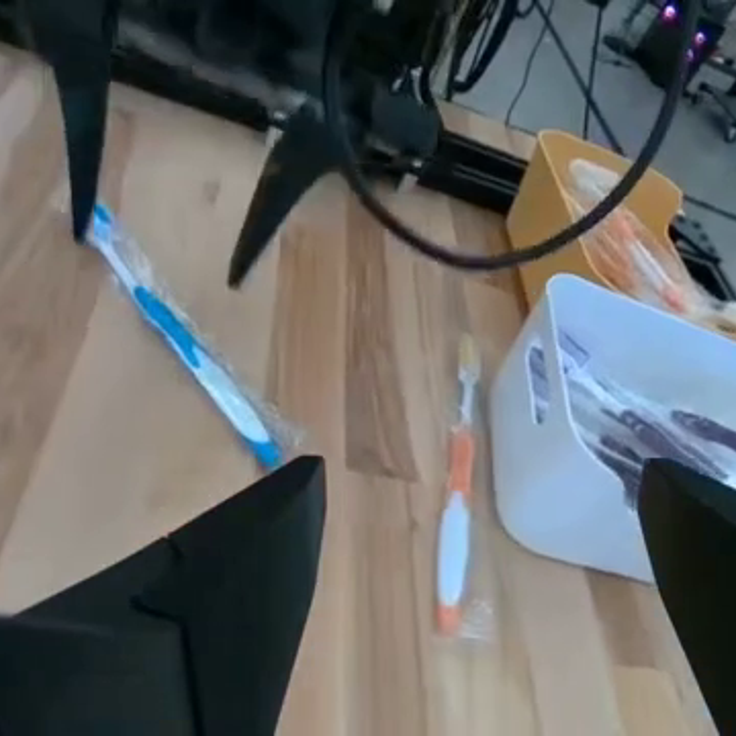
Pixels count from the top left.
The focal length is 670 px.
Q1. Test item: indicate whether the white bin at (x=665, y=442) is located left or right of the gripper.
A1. right

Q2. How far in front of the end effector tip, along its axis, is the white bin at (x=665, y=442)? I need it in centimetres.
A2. roughly 22.5 cm

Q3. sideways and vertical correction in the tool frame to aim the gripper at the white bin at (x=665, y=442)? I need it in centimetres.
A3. right 12.1 cm; down 10.5 cm

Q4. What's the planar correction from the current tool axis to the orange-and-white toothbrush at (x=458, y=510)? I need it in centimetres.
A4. right 0.8 cm; down 12.6 cm

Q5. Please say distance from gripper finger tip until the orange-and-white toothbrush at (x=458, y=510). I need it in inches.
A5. roughly 9.0 in

